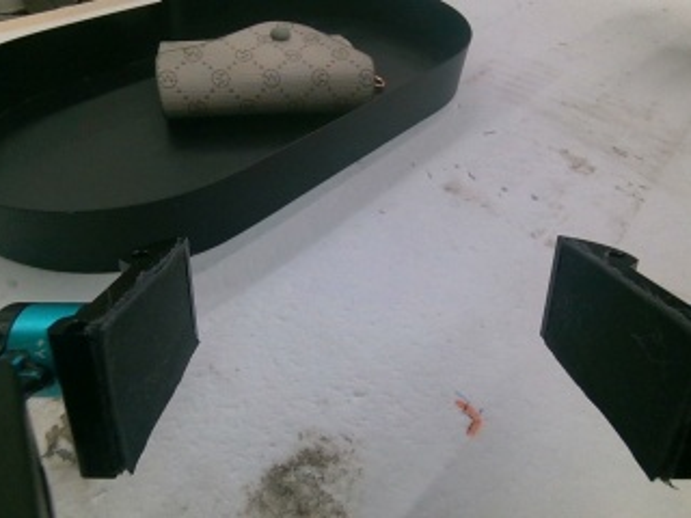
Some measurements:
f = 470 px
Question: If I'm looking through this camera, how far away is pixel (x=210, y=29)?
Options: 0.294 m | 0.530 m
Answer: 0.294 m

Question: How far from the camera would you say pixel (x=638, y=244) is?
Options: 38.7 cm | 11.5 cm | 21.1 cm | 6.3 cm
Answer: 21.1 cm

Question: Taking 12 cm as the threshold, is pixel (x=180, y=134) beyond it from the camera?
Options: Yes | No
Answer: Yes

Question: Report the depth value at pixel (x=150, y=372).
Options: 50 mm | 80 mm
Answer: 80 mm

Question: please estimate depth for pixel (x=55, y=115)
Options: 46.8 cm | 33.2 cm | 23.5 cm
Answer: 23.5 cm

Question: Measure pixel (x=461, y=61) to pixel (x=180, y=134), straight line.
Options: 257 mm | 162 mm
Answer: 162 mm

